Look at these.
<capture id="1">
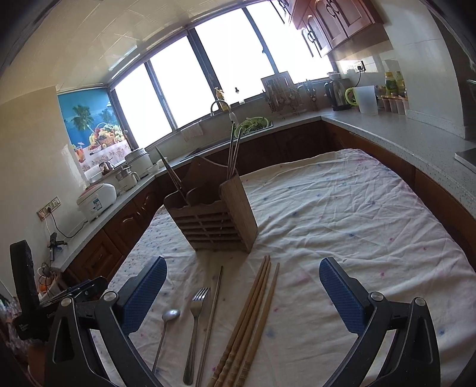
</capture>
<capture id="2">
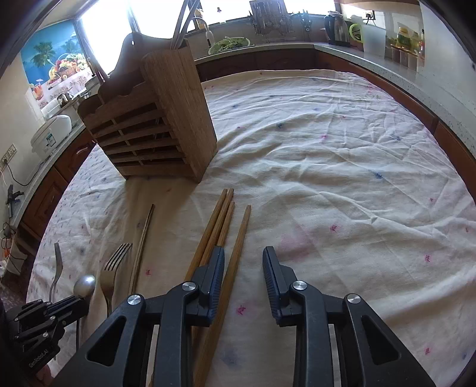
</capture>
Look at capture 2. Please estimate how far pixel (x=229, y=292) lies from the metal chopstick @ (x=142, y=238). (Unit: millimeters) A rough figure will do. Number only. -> 102
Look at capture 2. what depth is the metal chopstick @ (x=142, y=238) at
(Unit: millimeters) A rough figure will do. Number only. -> 159
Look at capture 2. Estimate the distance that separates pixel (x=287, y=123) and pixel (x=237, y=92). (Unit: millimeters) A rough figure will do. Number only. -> 183
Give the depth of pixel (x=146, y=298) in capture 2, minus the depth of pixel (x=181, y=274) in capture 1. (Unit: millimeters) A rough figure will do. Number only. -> -220
